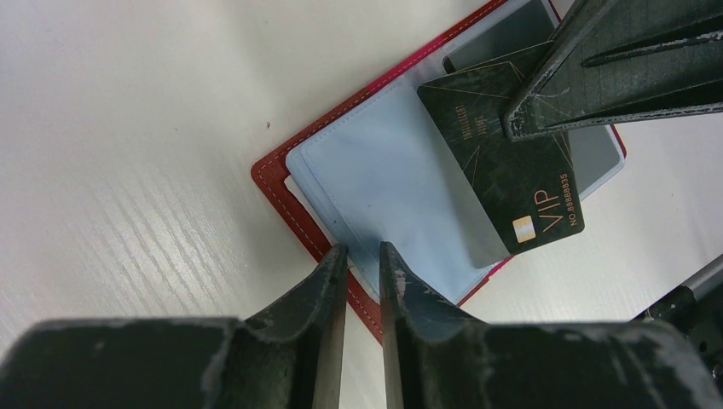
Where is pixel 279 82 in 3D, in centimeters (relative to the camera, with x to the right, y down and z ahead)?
(-3.4, -4.8, 14.4)

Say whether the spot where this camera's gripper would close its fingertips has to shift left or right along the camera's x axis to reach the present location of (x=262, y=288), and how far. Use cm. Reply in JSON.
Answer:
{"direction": "left", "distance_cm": 4.0}

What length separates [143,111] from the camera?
131 mm

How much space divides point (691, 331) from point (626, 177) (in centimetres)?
9.6

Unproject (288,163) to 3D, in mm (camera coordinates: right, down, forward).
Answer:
(-30, -16, 139)

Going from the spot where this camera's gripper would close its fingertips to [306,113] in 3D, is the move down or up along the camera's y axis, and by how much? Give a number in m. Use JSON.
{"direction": "up", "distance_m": 0.055}

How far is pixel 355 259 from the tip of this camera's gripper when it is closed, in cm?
0.5

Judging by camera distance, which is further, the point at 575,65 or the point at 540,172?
the point at 540,172

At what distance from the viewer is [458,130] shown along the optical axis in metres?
0.15

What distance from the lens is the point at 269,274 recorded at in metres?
0.15

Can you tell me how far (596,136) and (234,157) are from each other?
0.16 metres

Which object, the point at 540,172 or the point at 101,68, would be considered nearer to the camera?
the point at 101,68

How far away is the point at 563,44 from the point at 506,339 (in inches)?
5.16

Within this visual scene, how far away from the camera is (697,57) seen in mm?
116

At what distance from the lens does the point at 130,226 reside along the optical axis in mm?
132

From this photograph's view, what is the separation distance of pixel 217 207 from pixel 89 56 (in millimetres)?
67

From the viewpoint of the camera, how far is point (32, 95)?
122 mm

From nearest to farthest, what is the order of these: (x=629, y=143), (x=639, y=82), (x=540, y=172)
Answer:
1. (x=639, y=82)
2. (x=540, y=172)
3. (x=629, y=143)

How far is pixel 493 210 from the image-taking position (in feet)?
0.53

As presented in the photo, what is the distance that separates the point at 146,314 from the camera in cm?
13.5

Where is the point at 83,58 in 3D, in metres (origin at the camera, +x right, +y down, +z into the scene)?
(-0.097, -0.051, 0.125)

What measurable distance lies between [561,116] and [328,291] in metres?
0.11

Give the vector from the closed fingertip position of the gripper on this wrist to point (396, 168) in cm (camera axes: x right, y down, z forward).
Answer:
(1.4, -3.4, 0.2)

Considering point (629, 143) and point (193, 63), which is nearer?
point (193, 63)

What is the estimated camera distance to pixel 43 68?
122mm

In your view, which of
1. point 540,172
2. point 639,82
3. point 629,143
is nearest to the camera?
point 639,82

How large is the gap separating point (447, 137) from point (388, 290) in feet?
0.26
